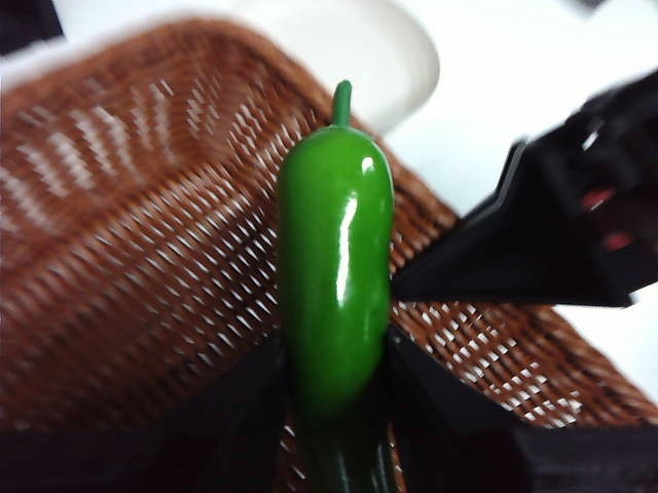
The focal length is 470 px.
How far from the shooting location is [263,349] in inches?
4.44

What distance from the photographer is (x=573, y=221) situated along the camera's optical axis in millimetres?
163

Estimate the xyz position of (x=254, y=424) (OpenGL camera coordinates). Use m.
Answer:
(-0.016, -0.035, -0.092)

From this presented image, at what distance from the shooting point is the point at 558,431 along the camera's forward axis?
58 millimetres

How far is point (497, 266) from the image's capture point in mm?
180

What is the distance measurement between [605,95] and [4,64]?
415 mm

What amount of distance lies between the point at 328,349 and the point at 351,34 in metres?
0.438

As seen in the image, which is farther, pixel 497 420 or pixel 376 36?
pixel 376 36

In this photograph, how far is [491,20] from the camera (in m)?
0.536

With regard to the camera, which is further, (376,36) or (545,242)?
(376,36)

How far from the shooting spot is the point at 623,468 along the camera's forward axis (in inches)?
2.06

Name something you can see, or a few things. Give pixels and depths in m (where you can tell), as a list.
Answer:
- basket [134,236]
- glossy green cucumber [334,267]: 0.107 m

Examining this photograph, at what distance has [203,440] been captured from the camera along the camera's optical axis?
69 mm

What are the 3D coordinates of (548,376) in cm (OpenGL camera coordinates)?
(10.7, -6.5, -23.7)

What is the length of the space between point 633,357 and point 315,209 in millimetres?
370

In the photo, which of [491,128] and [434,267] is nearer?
[434,267]

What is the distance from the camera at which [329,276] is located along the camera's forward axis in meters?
0.108

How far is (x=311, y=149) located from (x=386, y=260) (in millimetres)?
33
